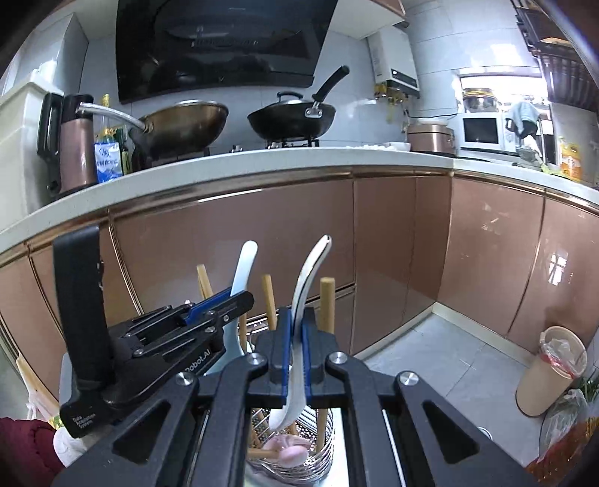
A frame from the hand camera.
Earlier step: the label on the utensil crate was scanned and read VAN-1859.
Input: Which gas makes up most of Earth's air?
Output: Nitrogen
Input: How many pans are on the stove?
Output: Two
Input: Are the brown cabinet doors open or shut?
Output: The brown cabinet doors are shut.
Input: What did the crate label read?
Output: VAN-1859
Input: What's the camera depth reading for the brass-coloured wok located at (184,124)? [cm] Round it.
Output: about 48 cm
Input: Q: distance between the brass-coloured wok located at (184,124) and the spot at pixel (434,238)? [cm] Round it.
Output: about 97 cm
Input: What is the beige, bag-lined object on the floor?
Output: A trash bin
